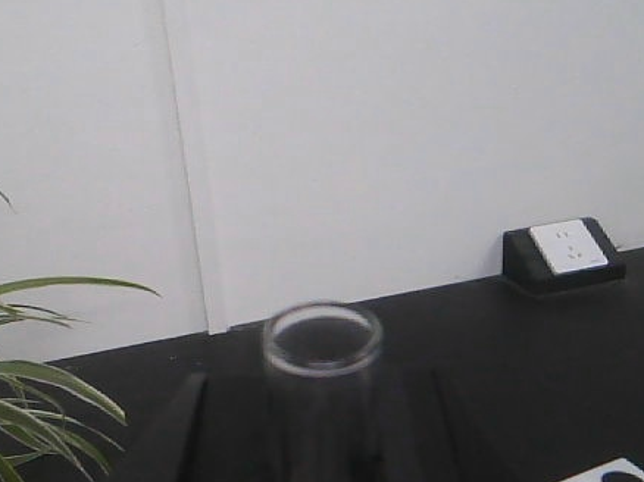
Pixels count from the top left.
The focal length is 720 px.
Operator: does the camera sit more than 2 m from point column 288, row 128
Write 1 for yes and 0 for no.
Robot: 0
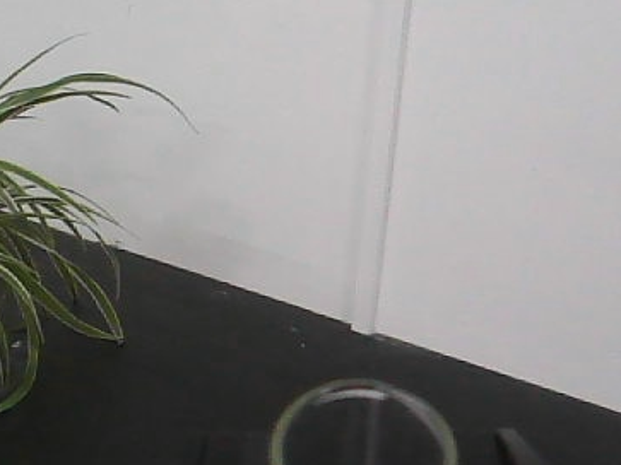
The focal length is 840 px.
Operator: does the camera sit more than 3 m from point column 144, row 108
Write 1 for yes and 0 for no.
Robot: 0
